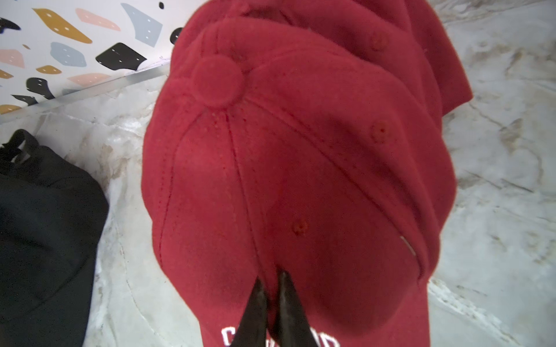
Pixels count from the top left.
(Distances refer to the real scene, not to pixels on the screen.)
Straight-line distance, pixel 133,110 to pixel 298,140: 23.4 cm.
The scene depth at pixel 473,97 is 13.3 cm.
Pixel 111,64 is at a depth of 24.9 cm.
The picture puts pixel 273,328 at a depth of 7.5 cm.
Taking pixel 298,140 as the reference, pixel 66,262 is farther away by 10.4 cm.
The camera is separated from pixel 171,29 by 20.8 cm.
